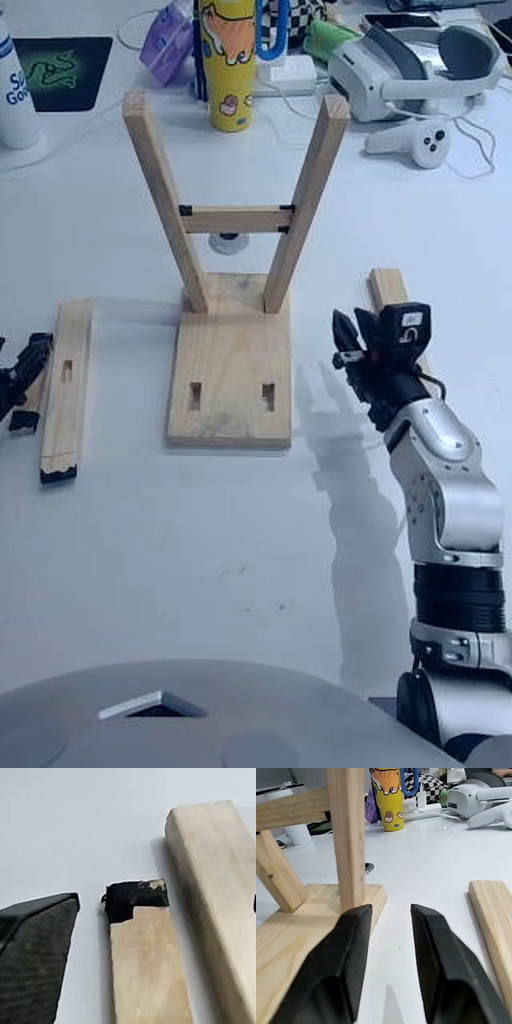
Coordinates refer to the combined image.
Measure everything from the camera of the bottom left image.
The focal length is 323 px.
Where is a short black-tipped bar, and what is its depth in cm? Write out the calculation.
Position in the image: (144, 1008)
Endpoints: (112, 1002), (188, 996)
Size in the image = sqrt((188 - 112)**2 + (1002 - 996)**2) = 76 px
True size ~ 2.5 cm
Depth = focal length * true size / size in the image = 323 * 2.5 / 76 = 10.6 cm
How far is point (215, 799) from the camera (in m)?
0.20
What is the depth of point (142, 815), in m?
0.19
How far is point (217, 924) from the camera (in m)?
0.12
